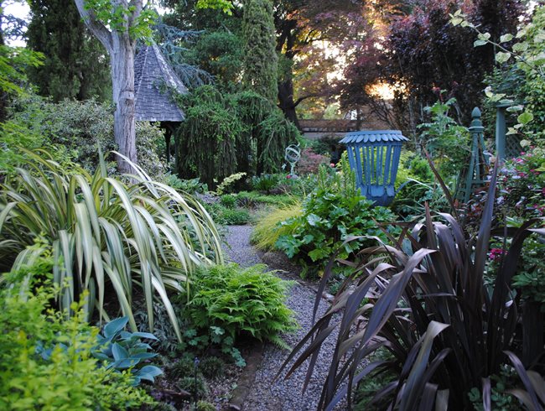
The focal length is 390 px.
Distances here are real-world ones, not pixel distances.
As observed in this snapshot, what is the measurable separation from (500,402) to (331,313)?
21.3 inches

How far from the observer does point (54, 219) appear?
2098 millimetres

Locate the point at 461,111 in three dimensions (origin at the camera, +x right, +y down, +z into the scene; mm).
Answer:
(4020, -2006, 8383)

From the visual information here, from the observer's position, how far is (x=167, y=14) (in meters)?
15.6

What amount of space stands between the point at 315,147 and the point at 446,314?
47.1 feet

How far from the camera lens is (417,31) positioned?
9289 millimetres

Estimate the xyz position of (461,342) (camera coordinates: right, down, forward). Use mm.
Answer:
(583, 422, 1215)

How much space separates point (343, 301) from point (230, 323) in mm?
796

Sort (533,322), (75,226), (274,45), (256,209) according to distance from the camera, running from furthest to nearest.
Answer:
(274,45) → (256,209) → (75,226) → (533,322)

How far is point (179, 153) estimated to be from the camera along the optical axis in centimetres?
920

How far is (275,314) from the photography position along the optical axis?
2.16m

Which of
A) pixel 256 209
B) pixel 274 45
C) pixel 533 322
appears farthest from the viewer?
pixel 274 45

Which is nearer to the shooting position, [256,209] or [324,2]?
[256,209]

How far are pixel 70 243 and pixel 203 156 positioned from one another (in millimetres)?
7267

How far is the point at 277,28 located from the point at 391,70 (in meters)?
8.46

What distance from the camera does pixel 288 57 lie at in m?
17.4

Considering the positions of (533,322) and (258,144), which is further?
(258,144)

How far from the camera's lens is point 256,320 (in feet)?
6.52

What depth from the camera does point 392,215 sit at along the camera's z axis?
11.9ft

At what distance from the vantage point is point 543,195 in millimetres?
2029

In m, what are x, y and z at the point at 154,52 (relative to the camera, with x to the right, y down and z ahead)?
(-3.01, -3.91, 10.08)

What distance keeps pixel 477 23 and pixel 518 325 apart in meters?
8.15

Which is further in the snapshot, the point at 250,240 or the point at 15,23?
the point at 15,23
